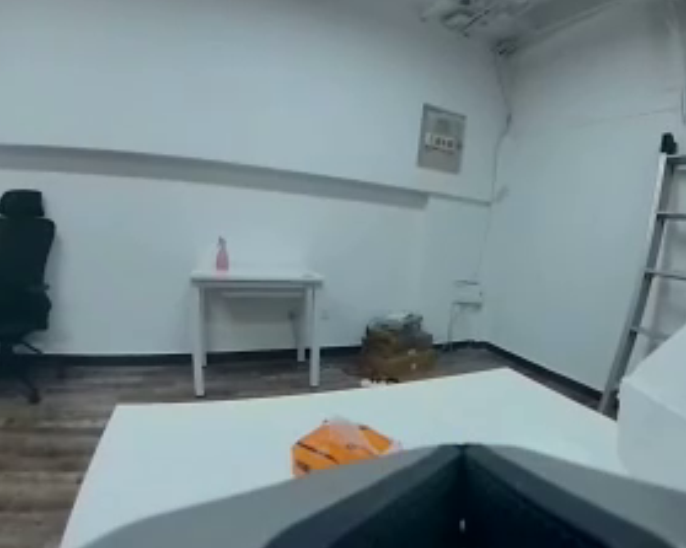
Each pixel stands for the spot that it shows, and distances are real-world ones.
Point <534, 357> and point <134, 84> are 3.20 metres apart.
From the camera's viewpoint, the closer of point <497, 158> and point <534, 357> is point <534, 357>.
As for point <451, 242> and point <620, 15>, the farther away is point <451, 242>.
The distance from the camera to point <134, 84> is 2.05 metres.
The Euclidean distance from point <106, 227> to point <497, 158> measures 2.88 metres.
